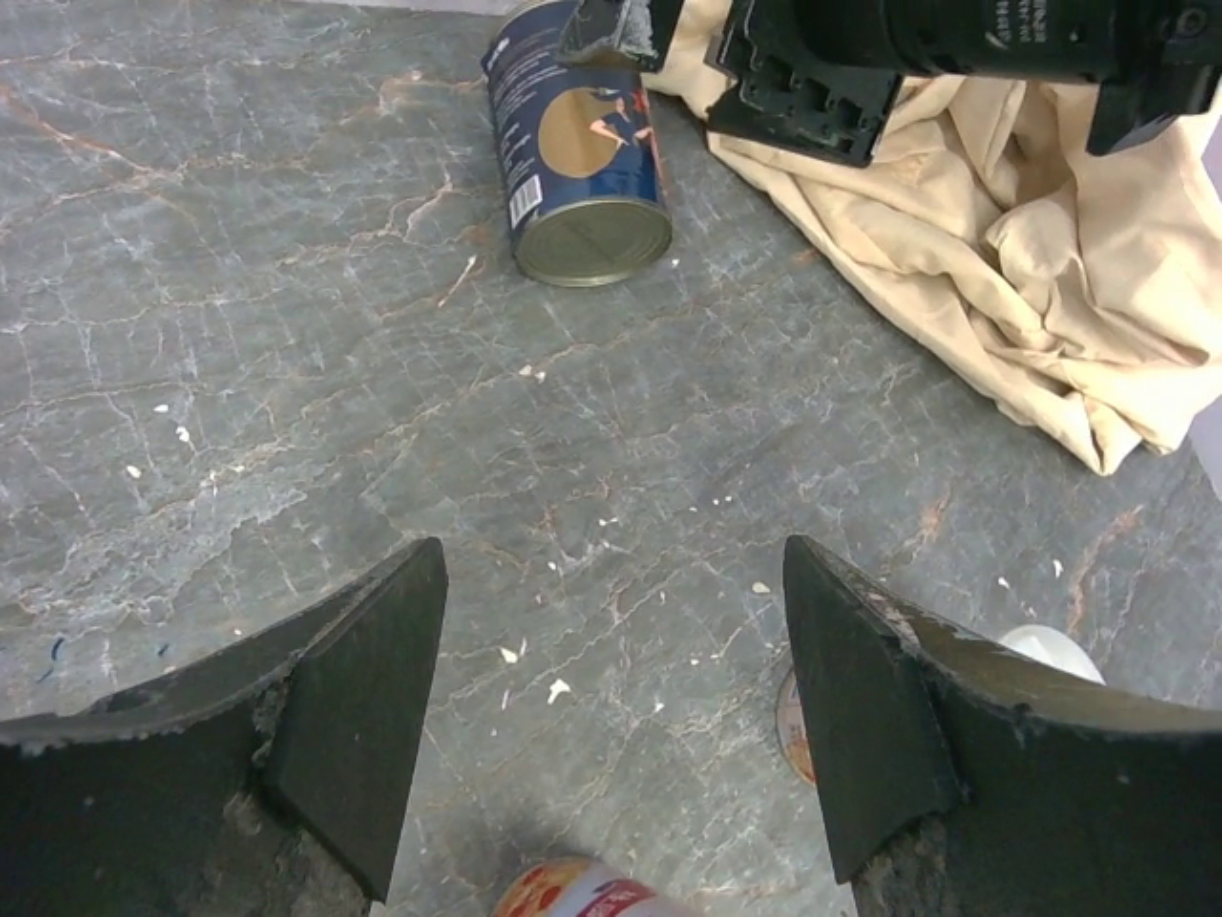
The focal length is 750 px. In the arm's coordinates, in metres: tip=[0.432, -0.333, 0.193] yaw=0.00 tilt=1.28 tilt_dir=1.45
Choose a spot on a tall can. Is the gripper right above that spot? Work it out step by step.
Tall can: at (575, 887)
Going straight down, the gripper lands at: (454, 653)
Gap right in the picture ~ 0.037 m
Gap up in the picture ~ -0.079 m
Picture right, in the arm's axes = (cos(yaw), sin(yaw)) = (cos(0.00), sin(0.00)) = (1.000, 0.000)
Picture up, in the arm's axes = (-sin(yaw), cos(yaw)) = (0.000, 1.000)
Move = gap right * picture right + gap up * picture up = 0.037 * (1.000, 0.000) + (-0.079) * (0.000, 1.000) = (0.037, -0.079) m
New position = tip + move = (0.432, -0.333) + (0.037, -0.079) = (0.469, -0.412) m
Distance to move = sqrt(0.037**2 + (-0.079)**2) = 0.087 m
Lined up (within 0.02 m)? 0.087 >= 0.02, so no
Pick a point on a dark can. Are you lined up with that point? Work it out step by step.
Dark can: at (575, 132)
Going straight down, the gripper lands at: (454, 653)
Gap right in the picture ~ 0.021 m
Gap up in the picture ~ 0.206 m
Picture right, in the arm's axes = (cos(yaw), sin(yaw)) = (cos(0.00), sin(0.00)) = (1.000, 0.000)
Picture up, in the arm's axes = (-sin(yaw), cos(yaw)) = (0.000, 1.000)
Move = gap right * picture right + gap up * picture up = 0.021 * (1.000, 0.000) + 0.206 * (0.000, 1.000) = (0.021, 0.206) m
New position = tip + move = (0.432, -0.333) + (0.021, 0.206) = (0.453, -0.127) m
Distance to move = sqrt(0.021**2 + 0.206**2) = 0.207 m
Lined up (within 0.02 m)? 0.207 >= 0.02, so no
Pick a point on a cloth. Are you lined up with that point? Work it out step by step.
Cloth: at (1054, 268)
Going straight down, the gripper lands at: (454, 653)
Gap right in the picture ~ 0.310 m
Gap up in the picture ~ 0.216 m
Picture right, in the arm's axes = (cos(yaw), sin(yaw)) = (cos(0.00), sin(0.00)) = (1.000, 0.000)
Picture up, in the arm's axes = (-sin(yaw), cos(yaw)) = (0.000, 1.000)
Move = gap right * picture right + gap up * picture up = 0.310 * (1.000, 0.000) + 0.216 * (0.000, 1.000) = (0.310, 0.216) m
New position = tip + move = (0.432, -0.333) + (0.310, 0.216) = (0.742, -0.117) m
Distance to move = sqrt(0.310**2 + 0.216**2) = 0.378 m
Lined up (within 0.02 m)? 0.378 >= 0.02, so no
